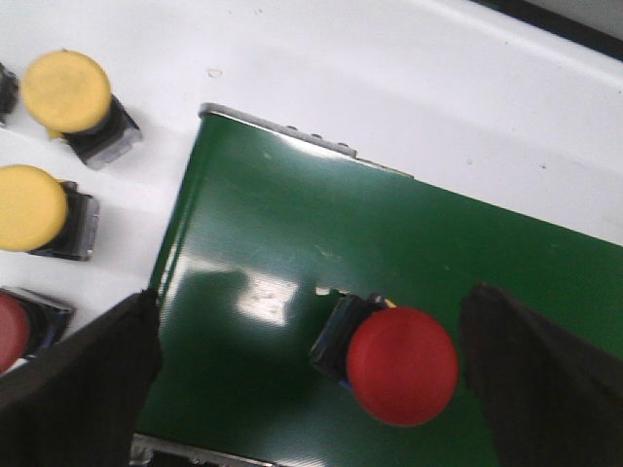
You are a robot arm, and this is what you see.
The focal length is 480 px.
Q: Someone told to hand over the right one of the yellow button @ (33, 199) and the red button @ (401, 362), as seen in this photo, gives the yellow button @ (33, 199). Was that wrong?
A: yes
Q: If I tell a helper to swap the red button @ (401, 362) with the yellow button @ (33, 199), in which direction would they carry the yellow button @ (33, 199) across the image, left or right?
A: right
